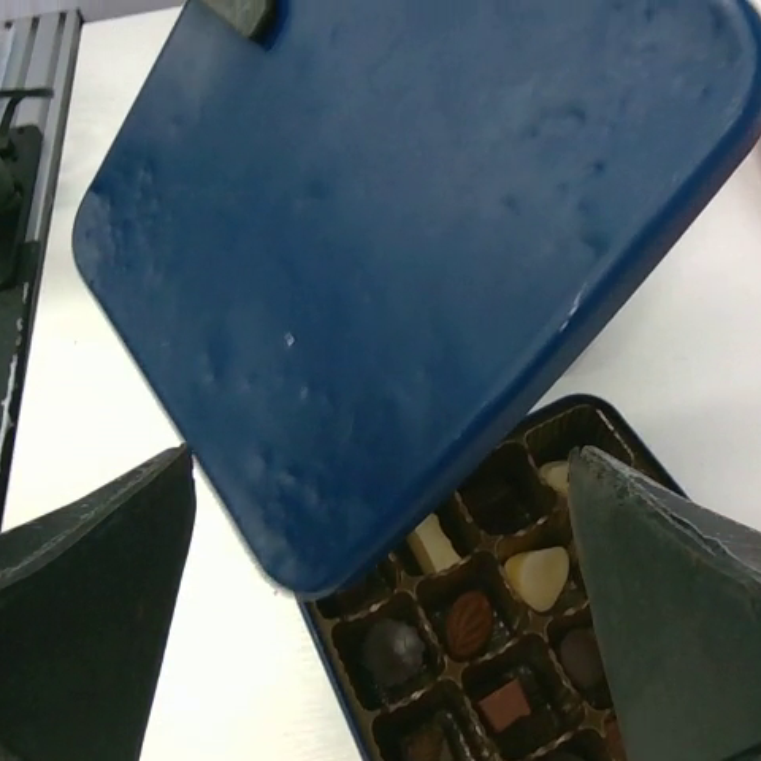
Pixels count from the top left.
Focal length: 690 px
Operator: gripper to the brown gridded insert at (420,722): go left or go right?
Robot: right
Operator: how far away is the blue lid from the camera in this shot
Say it as you would aloud.
Robot: seventeen centimetres
